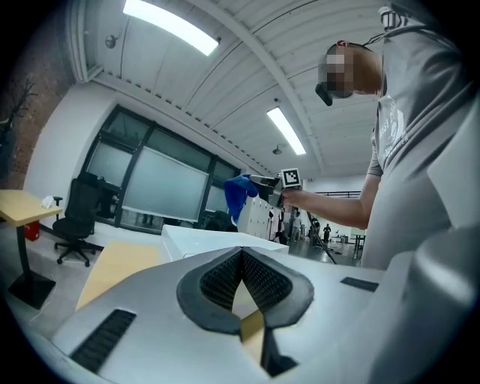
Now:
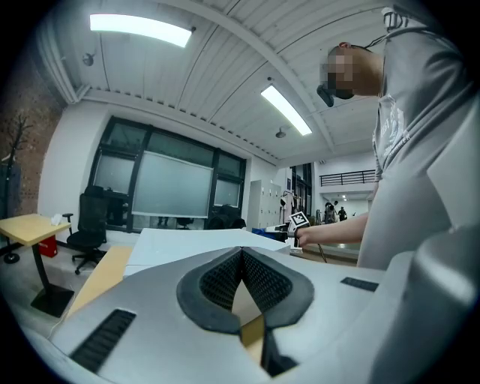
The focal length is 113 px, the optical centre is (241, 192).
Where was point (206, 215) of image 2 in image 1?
[196, 219]
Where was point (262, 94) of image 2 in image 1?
[268, 113]
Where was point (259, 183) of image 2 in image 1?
hidden
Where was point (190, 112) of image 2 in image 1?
[196, 116]
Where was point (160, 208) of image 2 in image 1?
[151, 206]
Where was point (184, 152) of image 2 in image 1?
[182, 154]
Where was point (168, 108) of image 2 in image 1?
[175, 108]
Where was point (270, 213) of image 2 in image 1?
[258, 223]
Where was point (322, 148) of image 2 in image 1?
[312, 167]
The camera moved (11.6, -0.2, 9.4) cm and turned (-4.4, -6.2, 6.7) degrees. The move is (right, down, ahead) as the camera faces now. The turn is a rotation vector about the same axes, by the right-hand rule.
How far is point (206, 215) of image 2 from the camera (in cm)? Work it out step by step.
Same point in image 1: (196, 219)
Lens distortion: small
With the camera's turn undone = (196, 219) rotated by (4.4, 6.2, -6.7) degrees = (213, 213)
Shift in x = 213 − 206 = 7 px, too small to triangulate
Estimated depth ≈ 277.9 cm
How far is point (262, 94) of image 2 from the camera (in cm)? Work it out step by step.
Same point in image 1: (268, 113)
Lens distortion: too large to triangulate
Estimated depth ≈ 118.7 cm
